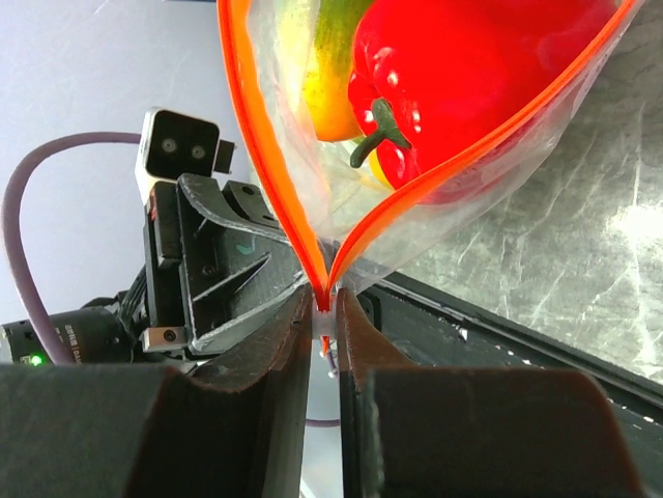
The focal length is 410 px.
- Compare the spot at (556,277) with the spot at (483,54): which one is closer to the camera?
- The spot at (483,54).
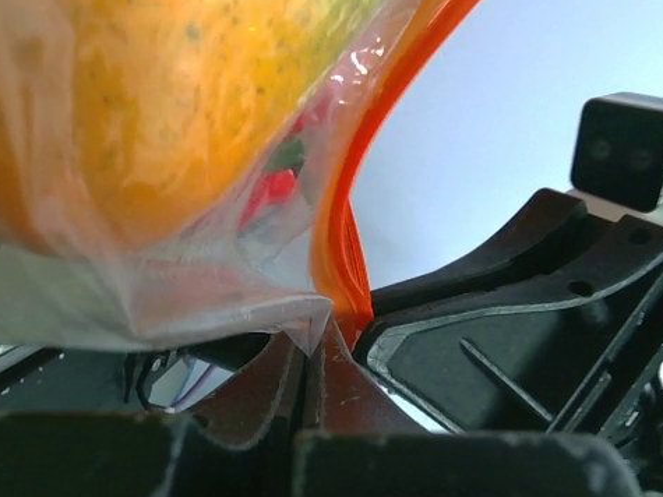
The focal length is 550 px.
- Compare the spot at (462,381) with the spot at (443,260): which one is closer to the camera?
- The spot at (462,381).
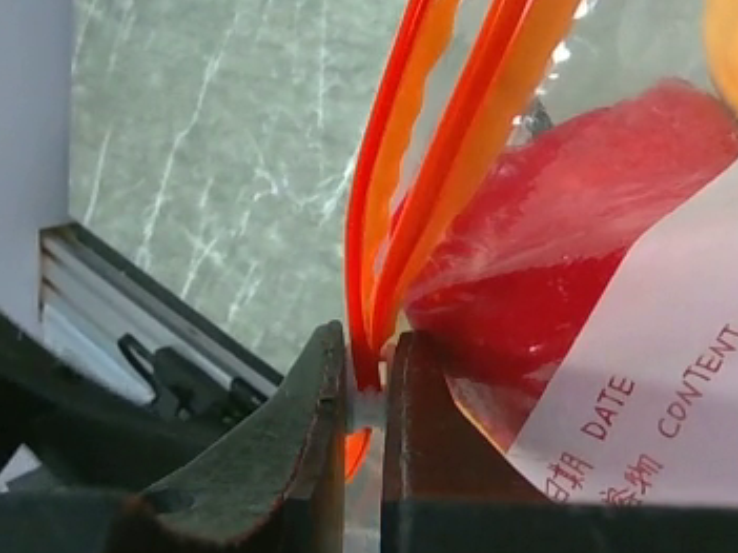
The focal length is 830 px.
- Compare the spot at (469,265) with the spot at (198,194): which one is closer to the camera?
- The spot at (469,265).
